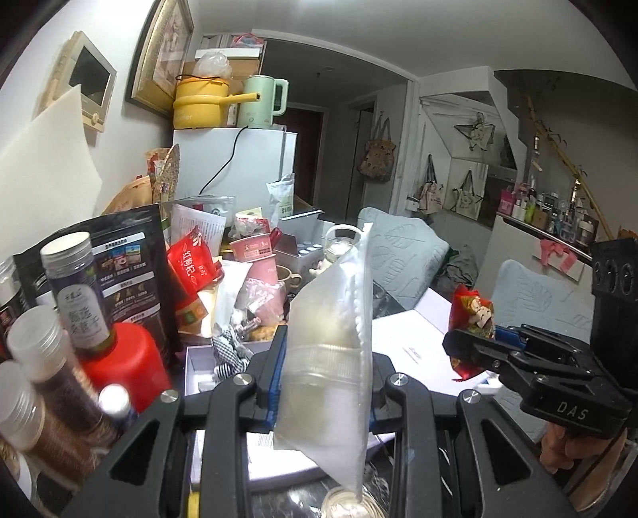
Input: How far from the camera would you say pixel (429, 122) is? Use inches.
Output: Somewhere near 67.9 in.
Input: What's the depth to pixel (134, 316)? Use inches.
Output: 10.2 in from the camera.
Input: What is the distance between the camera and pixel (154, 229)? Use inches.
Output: I'd say 10.8 in.
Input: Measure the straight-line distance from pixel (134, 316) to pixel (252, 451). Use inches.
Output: ~9.4 in
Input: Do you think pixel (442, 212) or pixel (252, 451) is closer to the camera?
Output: Pixel (252, 451), it seems.
